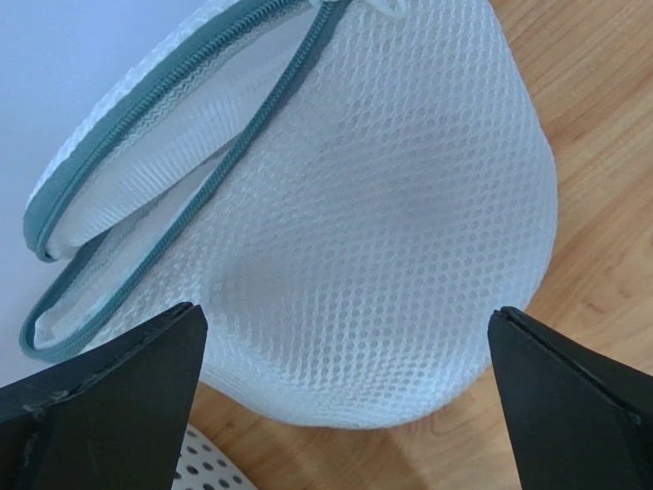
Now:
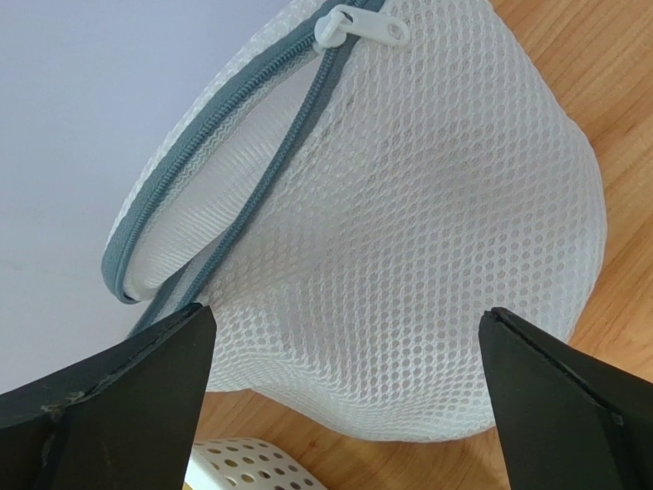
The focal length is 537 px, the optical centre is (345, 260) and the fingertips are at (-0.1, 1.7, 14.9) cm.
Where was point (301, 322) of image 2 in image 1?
[247, 296]
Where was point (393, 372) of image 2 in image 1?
[335, 355]
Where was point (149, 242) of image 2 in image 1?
[88, 193]
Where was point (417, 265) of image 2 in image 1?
[375, 247]
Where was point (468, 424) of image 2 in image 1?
[402, 413]
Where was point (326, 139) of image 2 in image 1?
[310, 101]
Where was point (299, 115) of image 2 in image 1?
[288, 69]
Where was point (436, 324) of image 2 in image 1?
[386, 308]
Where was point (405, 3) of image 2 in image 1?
out of view
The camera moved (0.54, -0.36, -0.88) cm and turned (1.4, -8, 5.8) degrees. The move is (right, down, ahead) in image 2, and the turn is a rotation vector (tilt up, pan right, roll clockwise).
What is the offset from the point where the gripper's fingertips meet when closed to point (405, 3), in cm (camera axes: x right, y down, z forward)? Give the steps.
In image 1: out of view, so can't triangulate
Depth ≈ 13.6 cm
Right of the camera = (x − centre x) × depth / focal length = (405 − 345) × 13.6 / 537 = 1.5 cm
Down from the camera = (y − centre y) × depth / focal length = (3 − 260) × 13.6 / 537 = -6.5 cm
From the fingertips = (right, down, depth) − fingertips = (1.5, -6.5, 13.6) − (-0.1, 1.7, 14.9) = (1.6, -8.2, -1.3) cm
Would closing now pinch that exact spot? no
